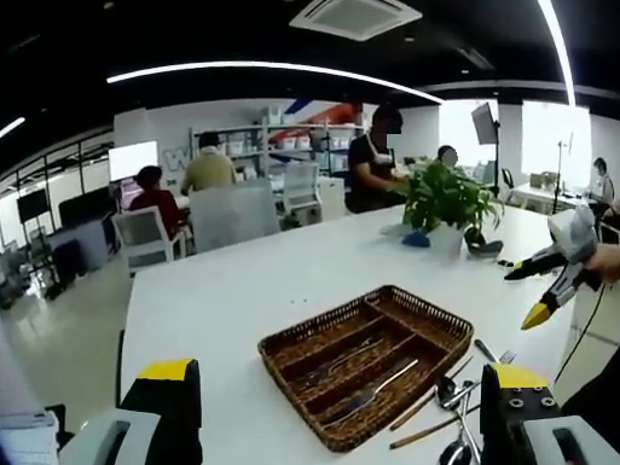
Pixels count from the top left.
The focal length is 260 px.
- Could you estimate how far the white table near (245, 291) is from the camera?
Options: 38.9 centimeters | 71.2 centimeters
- 71.2 centimeters
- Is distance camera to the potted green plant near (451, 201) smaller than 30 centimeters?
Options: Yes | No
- No
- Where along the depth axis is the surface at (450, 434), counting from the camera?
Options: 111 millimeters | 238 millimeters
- 238 millimeters
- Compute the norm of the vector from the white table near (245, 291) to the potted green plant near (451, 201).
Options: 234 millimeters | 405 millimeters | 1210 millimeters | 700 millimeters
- 700 millimeters
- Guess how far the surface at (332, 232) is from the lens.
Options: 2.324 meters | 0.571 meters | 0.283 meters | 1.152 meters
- 1.152 meters
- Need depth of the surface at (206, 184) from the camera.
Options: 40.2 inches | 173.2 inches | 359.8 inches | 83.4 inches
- 83.4 inches
